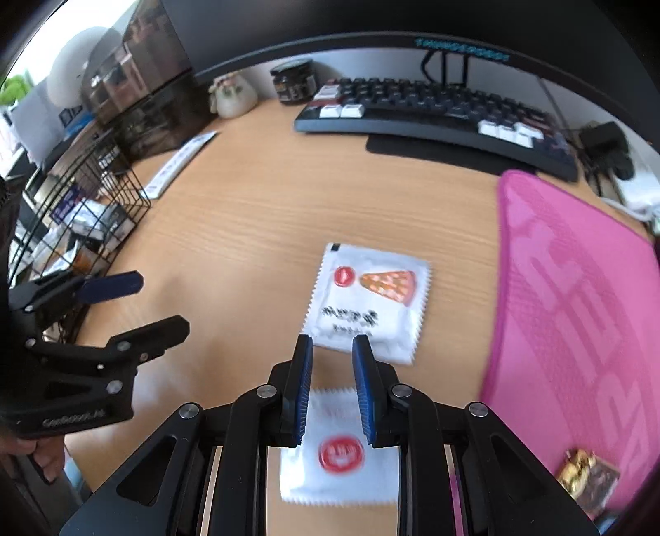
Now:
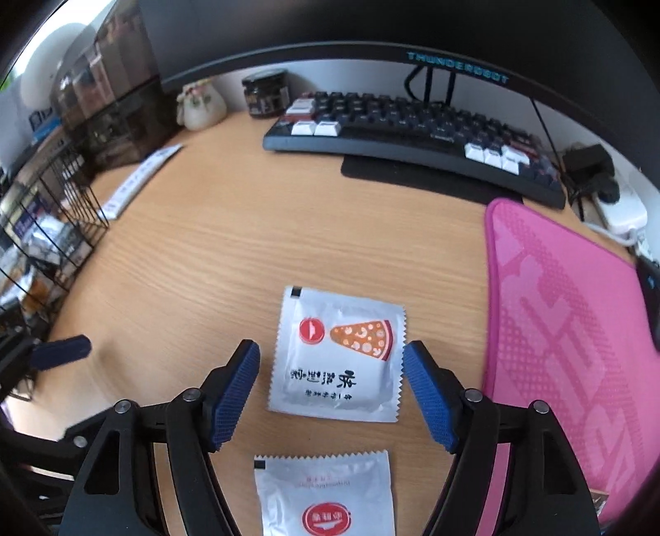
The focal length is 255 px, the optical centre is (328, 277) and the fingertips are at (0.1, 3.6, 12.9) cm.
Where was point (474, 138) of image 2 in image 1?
[488, 115]
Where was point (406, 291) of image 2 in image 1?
[425, 247]
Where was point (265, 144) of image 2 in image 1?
[296, 127]
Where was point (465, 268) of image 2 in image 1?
[479, 229]
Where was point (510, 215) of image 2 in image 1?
[523, 185]
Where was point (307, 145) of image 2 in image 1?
[334, 126]
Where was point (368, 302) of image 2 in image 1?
[394, 255]
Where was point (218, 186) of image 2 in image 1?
[253, 165]
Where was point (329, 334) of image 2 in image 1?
[358, 279]
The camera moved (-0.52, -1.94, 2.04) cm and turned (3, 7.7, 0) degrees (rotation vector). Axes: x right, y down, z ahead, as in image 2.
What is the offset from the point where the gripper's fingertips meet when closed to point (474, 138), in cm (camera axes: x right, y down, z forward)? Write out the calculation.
Match in image 1: (488, 115)
Lens distortion: too large to triangulate
Depth: about 18.9 cm
Right of the camera: about 14.0 cm
Down from the camera: about -13.4 cm
Offset = (right, down, depth) - fingertips = (14.0, -13.4, 18.9) - (0.1, 3.6, 12.9) = (13.9, -17.0, 6.0) cm
Between the fingers? no
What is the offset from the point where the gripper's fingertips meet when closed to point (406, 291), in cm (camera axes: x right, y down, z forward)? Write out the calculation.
Match in image 1: (425, 247)
Lens distortion: too large to triangulate
Depth: about 14.2 cm
Right of the camera: about 4.5 cm
Down from the camera: about 0.8 cm
Offset = (right, down, depth) - fingertips = (4.5, 0.8, 14.2) - (0.1, 3.6, 12.9) = (4.4, -2.8, 1.3) cm
Between the fingers? no
